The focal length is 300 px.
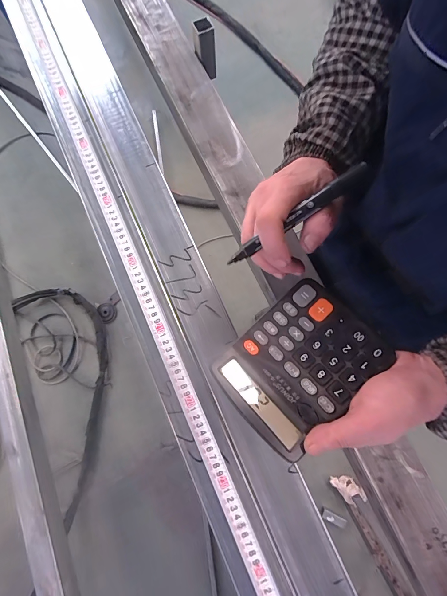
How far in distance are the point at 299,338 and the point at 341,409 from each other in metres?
0.073

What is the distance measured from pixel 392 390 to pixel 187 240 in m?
0.293

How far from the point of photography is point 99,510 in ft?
3.811

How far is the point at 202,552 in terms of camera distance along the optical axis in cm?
113.5

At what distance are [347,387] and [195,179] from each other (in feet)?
4.259

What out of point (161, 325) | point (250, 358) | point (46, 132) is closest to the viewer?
point (250, 358)

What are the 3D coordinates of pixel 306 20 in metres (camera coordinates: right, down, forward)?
(0.408, -1.363, 1.492)

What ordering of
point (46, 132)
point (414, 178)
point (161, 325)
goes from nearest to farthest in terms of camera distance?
point (414, 178) < point (161, 325) < point (46, 132)

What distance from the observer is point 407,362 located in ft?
0.908

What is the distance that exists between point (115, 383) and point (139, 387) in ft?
0.329

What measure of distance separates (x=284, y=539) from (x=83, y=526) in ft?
3.740

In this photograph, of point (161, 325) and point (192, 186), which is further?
point (192, 186)

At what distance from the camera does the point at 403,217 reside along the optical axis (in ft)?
0.821

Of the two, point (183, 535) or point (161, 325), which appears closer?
point (161, 325)

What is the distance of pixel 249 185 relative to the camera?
1.635ft

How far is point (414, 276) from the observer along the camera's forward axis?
27.2 cm

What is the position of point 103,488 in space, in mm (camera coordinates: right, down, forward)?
(-462, 734, 1170)

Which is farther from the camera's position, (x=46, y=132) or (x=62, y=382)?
(x=46, y=132)

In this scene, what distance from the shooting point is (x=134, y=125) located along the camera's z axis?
1.473 feet

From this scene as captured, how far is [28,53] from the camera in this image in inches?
19.07

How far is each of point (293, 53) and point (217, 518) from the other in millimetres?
1874

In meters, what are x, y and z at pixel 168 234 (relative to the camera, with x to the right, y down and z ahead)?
(-0.076, -0.087, 0.417)

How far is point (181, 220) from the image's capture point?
0.423 m
